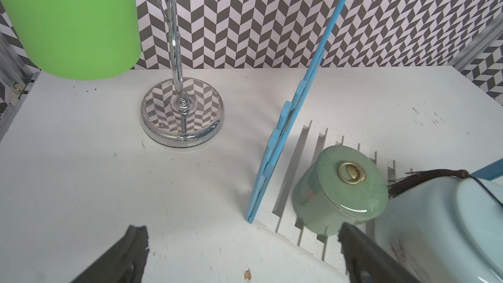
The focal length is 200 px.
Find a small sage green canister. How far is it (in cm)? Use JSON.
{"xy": [340, 191], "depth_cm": 21.9}
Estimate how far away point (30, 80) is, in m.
0.387
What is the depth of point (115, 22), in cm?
14.5
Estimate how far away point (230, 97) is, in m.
0.418
